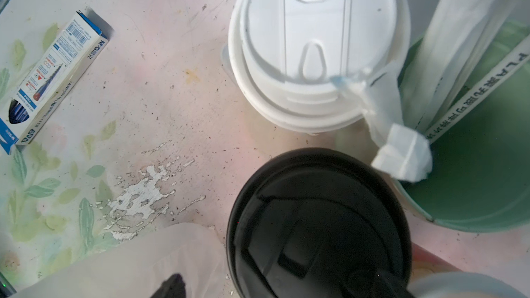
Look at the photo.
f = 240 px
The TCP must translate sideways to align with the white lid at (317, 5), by 0.019 m right.
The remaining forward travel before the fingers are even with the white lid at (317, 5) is 0.059 m.
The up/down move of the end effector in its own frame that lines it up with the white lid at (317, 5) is 0.094 m up.
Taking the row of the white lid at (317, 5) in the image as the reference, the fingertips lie below it.
